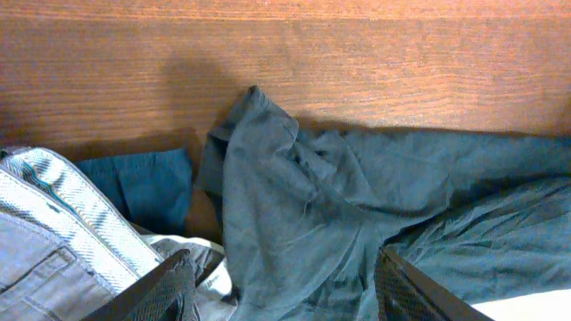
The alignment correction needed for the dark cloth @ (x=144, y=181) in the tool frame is 12.0 cm left and 5.1 cm down.
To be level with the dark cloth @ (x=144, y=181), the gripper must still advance 14.0 cm.
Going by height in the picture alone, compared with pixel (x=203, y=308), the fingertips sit higher.
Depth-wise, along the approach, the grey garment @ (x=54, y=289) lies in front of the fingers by 5.7 cm.
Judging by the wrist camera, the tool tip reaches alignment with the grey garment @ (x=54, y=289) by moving down.
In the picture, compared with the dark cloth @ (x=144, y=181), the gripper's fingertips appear lower.
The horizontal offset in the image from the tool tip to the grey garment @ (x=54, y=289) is 14.6 cm left.
